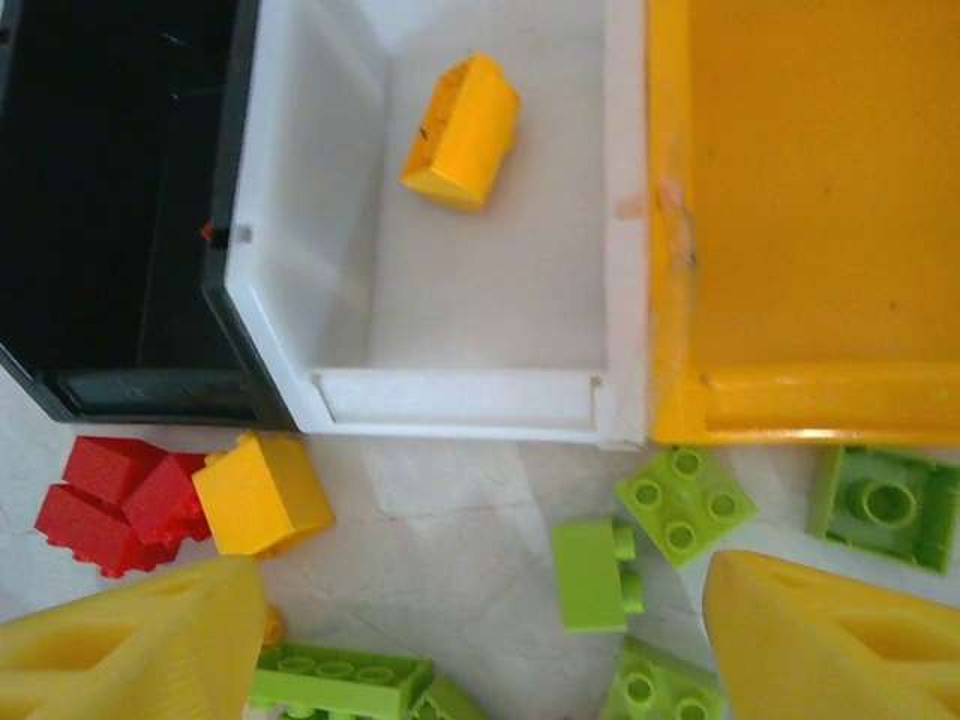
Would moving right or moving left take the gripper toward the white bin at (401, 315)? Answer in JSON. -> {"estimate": "left"}
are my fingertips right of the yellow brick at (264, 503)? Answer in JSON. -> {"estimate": true}
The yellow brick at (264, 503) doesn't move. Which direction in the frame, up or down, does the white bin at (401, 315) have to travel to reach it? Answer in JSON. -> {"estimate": "down"}
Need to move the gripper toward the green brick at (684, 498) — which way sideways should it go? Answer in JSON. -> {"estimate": "right"}
